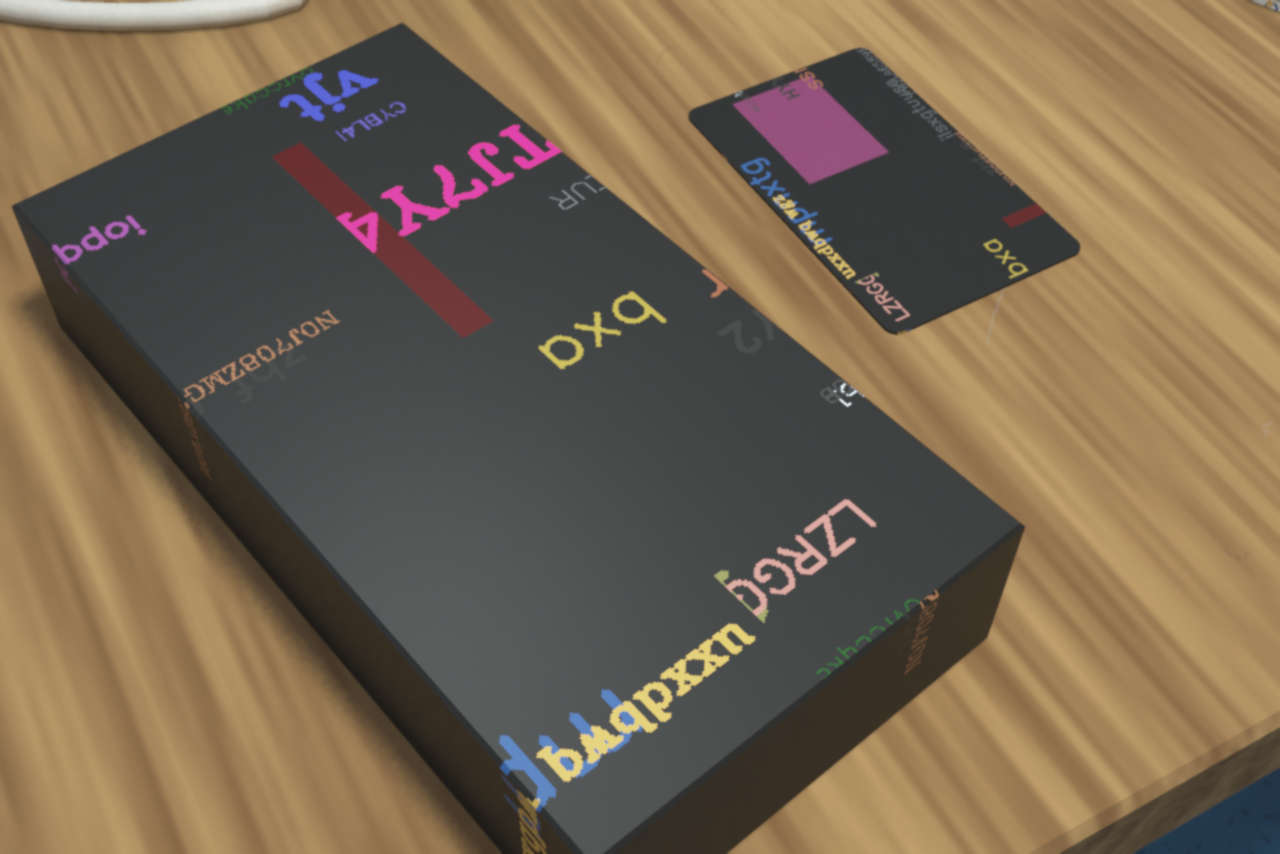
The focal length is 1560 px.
- Determine the distance from the surface at (1074, 566) to the card at (883, 189). (in cm) Return JSON.
- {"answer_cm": 10.8}
- Report the depth value at the card at (883, 189). (in cm) Return JSON.
- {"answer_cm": 36.2}
- Can you tell how far the box at (519, 454) is from the camera in cm? Return JSON.
- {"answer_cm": 26.6}
- Which is the more faraway one, the surface at (357, 517) or the surface at (1074, 566)? Return JSON.
- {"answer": "surface at (1074, 566)"}
- Find the depth of the surface at (378, 405). (in cm) Return JSON.
- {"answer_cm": 27.3}
